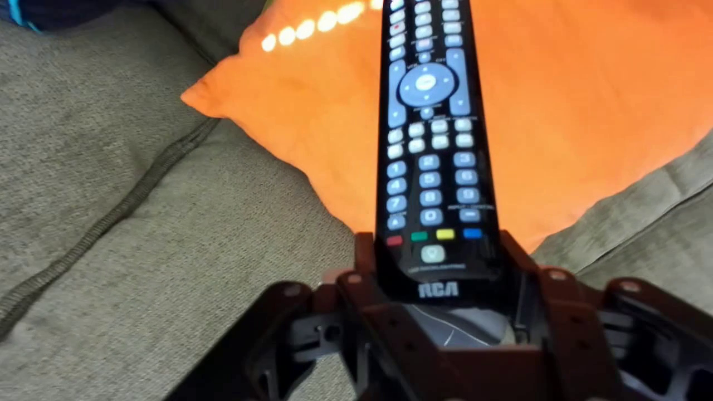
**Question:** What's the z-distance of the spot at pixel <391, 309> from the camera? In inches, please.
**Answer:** Approximately 4.0 in.

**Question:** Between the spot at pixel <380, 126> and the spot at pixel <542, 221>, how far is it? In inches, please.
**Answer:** 10.6 in or so.

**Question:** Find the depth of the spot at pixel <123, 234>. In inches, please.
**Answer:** That's 15.3 in.

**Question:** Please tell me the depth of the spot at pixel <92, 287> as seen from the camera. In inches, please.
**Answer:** About 13.9 in.

